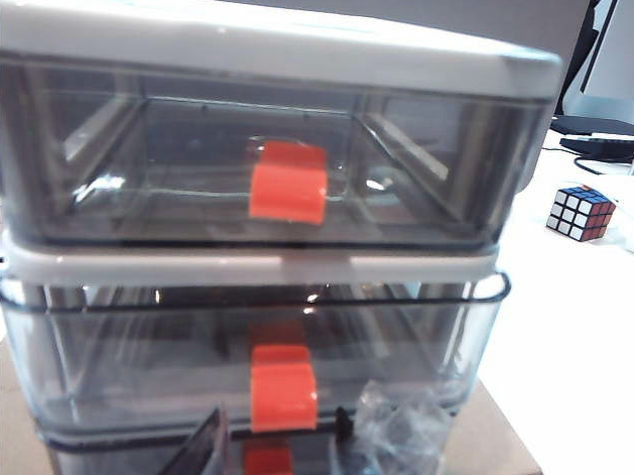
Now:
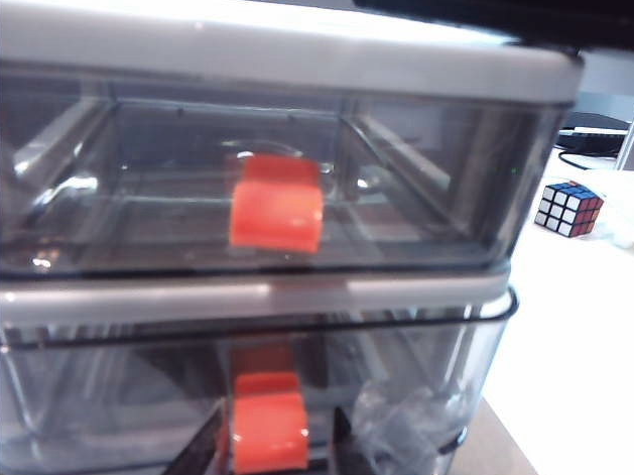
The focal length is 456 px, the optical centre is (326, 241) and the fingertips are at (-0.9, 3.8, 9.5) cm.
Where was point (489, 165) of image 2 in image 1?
[480, 157]
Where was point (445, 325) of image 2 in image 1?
[441, 304]
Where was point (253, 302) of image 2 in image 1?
[266, 271]
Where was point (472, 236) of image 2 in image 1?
[464, 221]
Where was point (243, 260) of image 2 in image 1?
[258, 234]
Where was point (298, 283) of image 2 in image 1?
[307, 256]
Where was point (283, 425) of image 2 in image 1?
[294, 389]
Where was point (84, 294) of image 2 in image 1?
[121, 259]
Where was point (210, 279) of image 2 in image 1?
[229, 250]
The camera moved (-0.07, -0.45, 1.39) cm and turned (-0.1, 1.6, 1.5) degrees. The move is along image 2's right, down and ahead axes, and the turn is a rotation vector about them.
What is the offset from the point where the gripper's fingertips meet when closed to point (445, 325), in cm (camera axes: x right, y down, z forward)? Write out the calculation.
In image 1: (441, 304)
Lens distortion: small
Corrected for the turn = (441, 304) rotated by (0.1, -1.6, -1.5) degrees = (429, 300)
Shift in y = 300 - 325 = -25 px
Pixels from centre = 300 - 241 = 59 px
Depth = (focal length * move down - pixels from centre * move ahead) / shift = (456 * (-0.45) - 59 * 1.39) / (-25) = (-205.2 - 82.01) / (-25) = -287.21 / (-25) = 11.5 cm
Right of the camera = (x - centre x) * depth / focal length = (445 - 326) * 11.5 / 456 = 3.0 cm
Down from the camera = (y - centre y) * depth / focal length = (325 - 241) * 11.5 / 456 = 2.1 cm
From the fingertips = (right, down, depth) - fingertips = (3.0, 2.1, 11.5) - (-0.9, 3.8, 9.5) = (3.9, -1.7, 2.0) cm
Between the fingers? no
